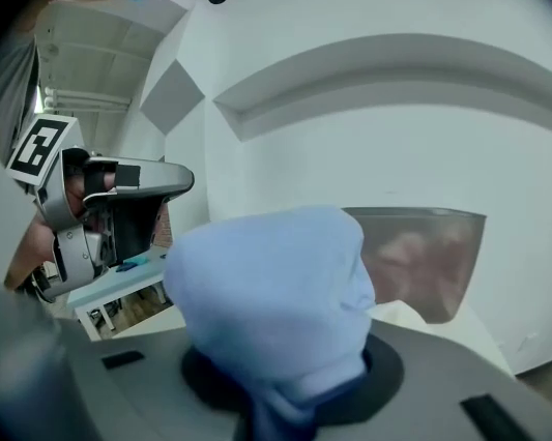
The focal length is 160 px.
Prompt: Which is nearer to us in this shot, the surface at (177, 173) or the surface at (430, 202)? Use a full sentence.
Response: The surface at (177, 173) and the surface at (430, 202) differ in depth, and the closer of them is the surface at (177, 173).

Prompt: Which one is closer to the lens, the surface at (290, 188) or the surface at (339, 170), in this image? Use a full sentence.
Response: When the surface at (290, 188) and the surface at (339, 170) are compared by distance to the camera, the closer is the surface at (339, 170).

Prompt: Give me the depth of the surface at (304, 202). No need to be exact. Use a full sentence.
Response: The distance between the camera and the surface at (304, 202) comes out to 56cm.

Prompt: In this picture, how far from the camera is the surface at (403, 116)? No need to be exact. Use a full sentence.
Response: From the lens, the surface at (403, 116) is about 35cm away.

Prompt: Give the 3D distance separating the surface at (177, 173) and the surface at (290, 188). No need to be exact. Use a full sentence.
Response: The Euclidean distance from the surface at (177, 173) to the surface at (290, 188) measures 47cm.

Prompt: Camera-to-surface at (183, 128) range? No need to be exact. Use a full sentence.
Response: In this image, the depth of the surface at (183, 128) is roughly 61cm.

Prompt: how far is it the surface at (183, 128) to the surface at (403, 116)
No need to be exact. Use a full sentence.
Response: The vector from the surface at (183, 128) to the surface at (403, 116) has a length of 84cm.

